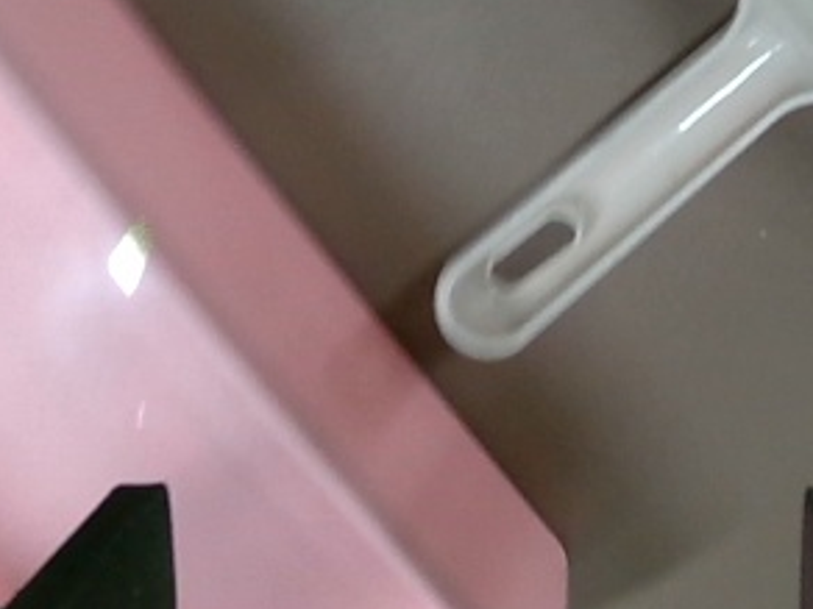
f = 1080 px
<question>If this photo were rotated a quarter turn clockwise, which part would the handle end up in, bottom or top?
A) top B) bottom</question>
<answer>B)</answer>
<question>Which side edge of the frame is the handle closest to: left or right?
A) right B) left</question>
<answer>A)</answer>
